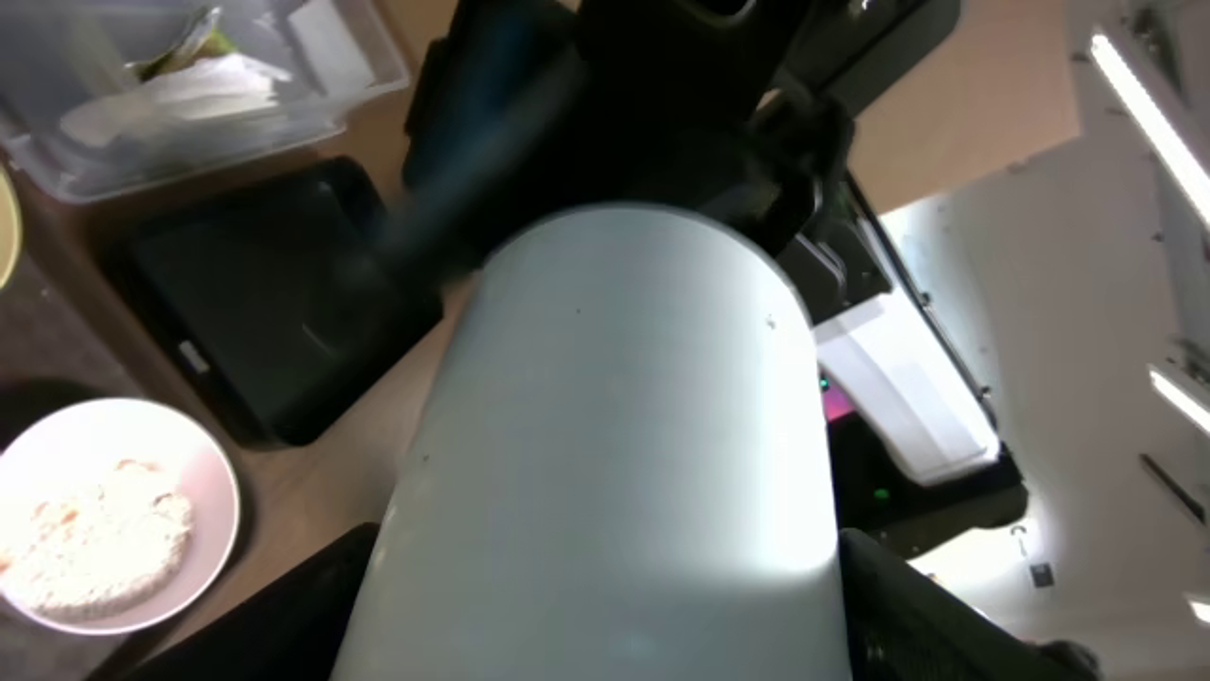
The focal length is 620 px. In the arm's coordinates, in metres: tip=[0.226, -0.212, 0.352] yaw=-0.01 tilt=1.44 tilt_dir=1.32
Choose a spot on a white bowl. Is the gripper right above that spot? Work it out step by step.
White bowl: at (103, 432)
Going straight down, the gripper lands at: (603, 558)
Error right in the picture ≈ 0.021 m, after correcting for the viewing angle (in raw pixels, the point is left of the landing spot)
Error up in the picture ≈ 0.176 m
Picture right, in the arm's axes = (cos(yaw), sin(yaw)) = (cos(-0.01), sin(-0.01)) = (1.000, -0.010)
Picture up, in the arm's axes = (-sin(yaw), cos(yaw)) = (0.010, 1.000)
Move = error right × picture right + error up × picture up = 0.021 × (1.000, -0.010) + 0.176 × (0.010, 1.000) = (0.023, 0.176) m
New position = tip + move = (0.226, -0.212) + (0.023, 0.176) = (0.249, -0.036) m
Length of the move = √(0.023² + 0.176²) = 0.177 m
Lined up (within 0.02 m)? 0.177 ≥ 0.02, so no
